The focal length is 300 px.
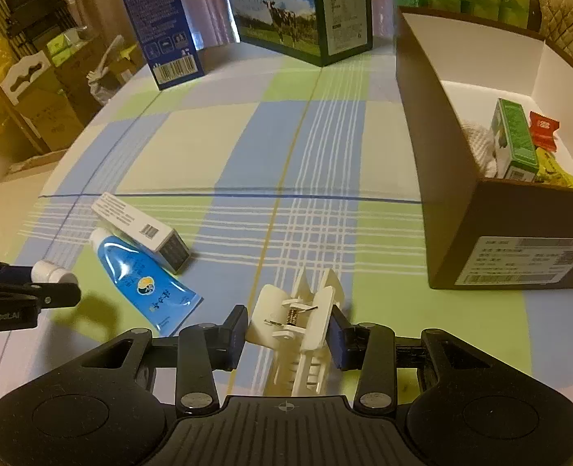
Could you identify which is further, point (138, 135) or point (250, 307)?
point (138, 135)

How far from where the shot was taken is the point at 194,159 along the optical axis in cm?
34.7

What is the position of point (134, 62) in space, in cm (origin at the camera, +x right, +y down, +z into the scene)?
(-53.8, -60.7, 86.9)

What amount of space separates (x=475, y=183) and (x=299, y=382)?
0.122m

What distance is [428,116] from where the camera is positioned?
0.714ft

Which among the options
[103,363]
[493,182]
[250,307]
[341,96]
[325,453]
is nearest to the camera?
[325,453]

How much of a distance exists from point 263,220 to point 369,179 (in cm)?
11.0

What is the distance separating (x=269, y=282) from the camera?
0.240 m

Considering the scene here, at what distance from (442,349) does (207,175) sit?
30.0 centimetres

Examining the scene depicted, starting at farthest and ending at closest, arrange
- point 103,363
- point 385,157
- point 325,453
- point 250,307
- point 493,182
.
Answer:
point 385,157
point 250,307
point 493,182
point 103,363
point 325,453

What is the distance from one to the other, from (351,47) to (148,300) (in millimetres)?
479

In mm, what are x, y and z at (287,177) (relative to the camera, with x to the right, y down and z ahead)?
(1, -56, 304)

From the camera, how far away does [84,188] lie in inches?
14.17

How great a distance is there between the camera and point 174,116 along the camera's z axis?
0.419 meters

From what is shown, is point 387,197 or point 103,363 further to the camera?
point 387,197

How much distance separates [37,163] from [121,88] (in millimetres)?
868

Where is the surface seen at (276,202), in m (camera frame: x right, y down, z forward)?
(-0.010, -0.028, 0.287)

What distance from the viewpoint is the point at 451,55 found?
34.0 cm

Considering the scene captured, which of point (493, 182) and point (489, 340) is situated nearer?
point (493, 182)

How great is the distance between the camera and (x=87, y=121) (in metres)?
0.922

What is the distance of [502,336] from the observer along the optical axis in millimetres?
178

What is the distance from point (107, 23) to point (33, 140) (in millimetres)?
773

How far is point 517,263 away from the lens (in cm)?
16.4
